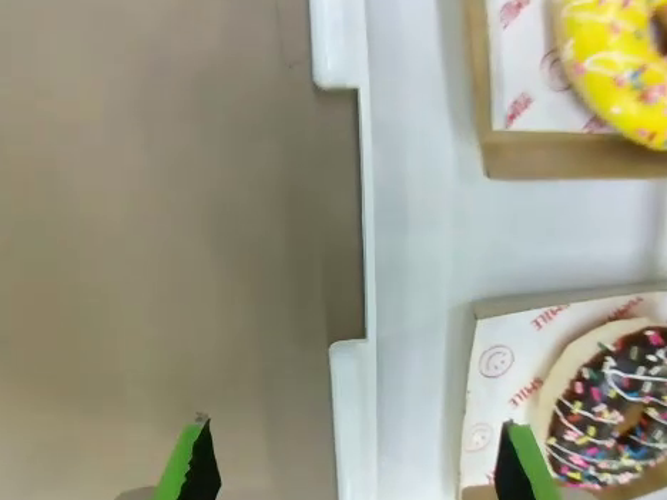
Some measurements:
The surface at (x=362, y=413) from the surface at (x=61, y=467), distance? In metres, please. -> About 0.173 m.
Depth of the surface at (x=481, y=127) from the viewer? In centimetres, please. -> About 19.4 cm.
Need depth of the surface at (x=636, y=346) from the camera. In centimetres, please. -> About 19.8 cm.
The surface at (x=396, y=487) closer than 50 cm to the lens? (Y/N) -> Y.
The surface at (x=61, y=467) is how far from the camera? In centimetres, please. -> About 24.0 cm.
